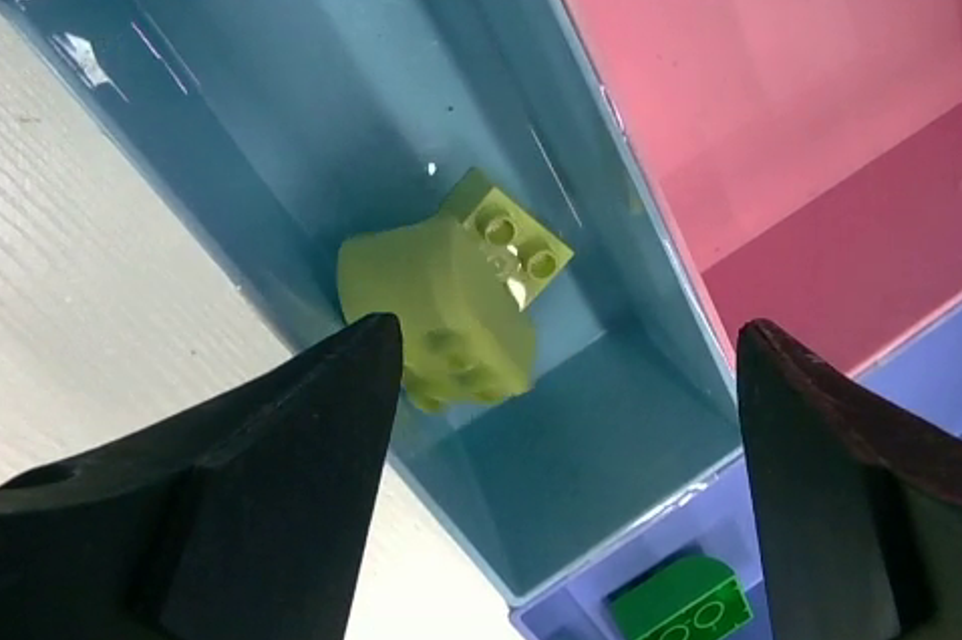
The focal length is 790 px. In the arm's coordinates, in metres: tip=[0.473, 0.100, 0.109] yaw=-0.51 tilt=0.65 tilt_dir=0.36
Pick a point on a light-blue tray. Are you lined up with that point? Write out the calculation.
Light-blue tray: at (260, 13)
Where the gripper would land if it went straight down: (466, 228)
Gap right in the picture ≈ -0.039 m
Gap up in the picture ≈ 0.053 m
Picture right, in the arm's axes = (cos(yaw), sin(yaw)) = (cos(-0.51), sin(-0.51)) = (0.873, -0.488)
Picture up, in the arm's axes = (-sin(yaw), cos(yaw)) = (0.488, 0.873)
Move = gap right * picture right + gap up * picture up = -0.039 * (0.873, -0.488) + 0.053 * (0.488, 0.873) = (-0.008, 0.065) m
Goal = tip + move = (0.473, 0.100) + (-0.008, 0.065) = (0.465, 0.165) m
Length of the move = sqrt((-0.008)^2 + 0.065^2) = 0.065 m
Lined up (within 0.02 m)? 0.065 >= 0.02, so no
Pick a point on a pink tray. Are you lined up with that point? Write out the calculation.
Pink tray: at (761, 31)
Where the gripper would land if it went straight down: (466, 228)
Gap right in the picture ≈ 0.098 m
Gap up in the picture ≈ 0.041 m
Picture right, in the arm's axes = (cos(yaw), sin(yaw)) = (cos(-0.51), sin(-0.51)) = (0.873, -0.488)
Picture up, in the arm's axes = (-sin(yaw), cos(yaw)) = (0.488, 0.873)
Move = gap right * picture right + gap up * picture up = 0.098 * (0.873, -0.488) + 0.041 * (0.488, 0.873) = (0.106, -0.012) m
Goal = tip + move = (0.473, 0.100) + (0.106, -0.012) = (0.579, 0.088) m
Length of the move = sqrt(0.106^2 + (-0.012)^2) = 0.107 m
Lined up (within 0.02 m)? 0.107 >= 0.02, so no
